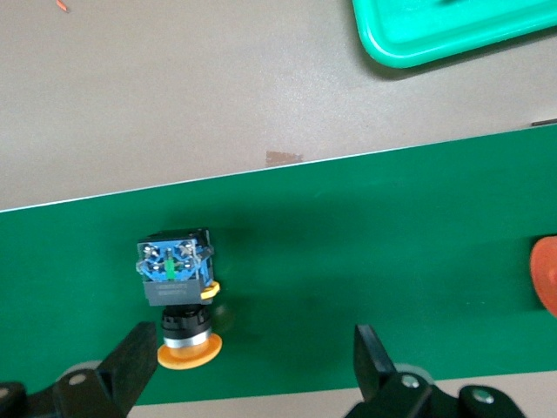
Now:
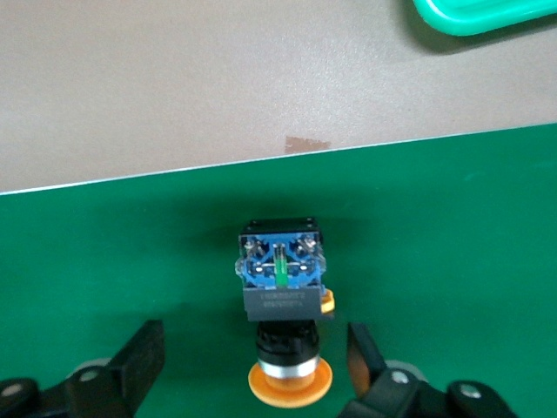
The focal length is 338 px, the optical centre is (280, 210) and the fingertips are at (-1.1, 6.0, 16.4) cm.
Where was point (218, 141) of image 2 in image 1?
[210, 157]
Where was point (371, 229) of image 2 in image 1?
[334, 229]
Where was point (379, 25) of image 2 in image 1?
[339, 58]
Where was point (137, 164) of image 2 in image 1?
[145, 177]
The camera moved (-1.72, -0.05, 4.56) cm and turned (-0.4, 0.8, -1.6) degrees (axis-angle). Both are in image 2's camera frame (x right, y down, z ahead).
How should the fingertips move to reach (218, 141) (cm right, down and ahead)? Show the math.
Match in image 1: (210, 157)
Lens distortion: small
With the camera's turn undone = (210, 157) rotated by (0.4, -0.8, 1.6) degrees = (207, 152)
Disparity in x = 207 - 218 = -11 px
Pixels from centre = 207 - 280 = -73 px
Depth = (focal length * move right - pixels from centre * move ahead) / disparity = (338 * (-1.72) - (-73) * 4.56) / (-11) = (-581.36 - (-332.88)) / (-11) = -248.48 / (-11) = 22.6 cm
Right of the camera = (x - centre x) * depth / focal length = (218 - 280) * 22.6 / 338 = -4.1 cm
Down from the camera = (y - centre y) * depth / focal length = (141 - 210) * 22.6 / 338 = -4.6 cm
Offset = (right, down, depth) - fingertips = (-4.1, -4.6, 22.6) - (-1.1, 6.0, 16.4) = (-3.0, -10.6, 6.2) cm
Between the fingers? no
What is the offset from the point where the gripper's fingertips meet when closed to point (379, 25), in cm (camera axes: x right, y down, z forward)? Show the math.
Match in image 1: (339, 58)
Lens distortion: small
With the camera's turn undone = (339, 58) rotated by (0.4, -0.8, 1.6) degrees = (339, 57)
Disparity in x = 339 - 379 = -40 px
Pixels from centre = 339 - 280 = 59 px
Depth = (focal length * move right - pixels from centre * move ahead) / disparity = (338 * (-1.72) - 59 * 4.56) / (-40) = (-581.36 - 269.04) / (-40) = -850.4 / (-40) = 21.3 cm
Right of the camera = (x - centre x) * depth / focal length = (379 - 280) * 21.3 / 338 = 6.2 cm
Down from the camera = (y - centre y) * depth / focal length = (25 - 210) * 21.3 / 338 = -11.7 cm
Offset = (right, down, depth) - fingertips = (6.2, -11.7, 21.3) - (-1.1, 6.0, 16.4) = (7.3, -17.7, 4.9) cm
Between the fingers? no
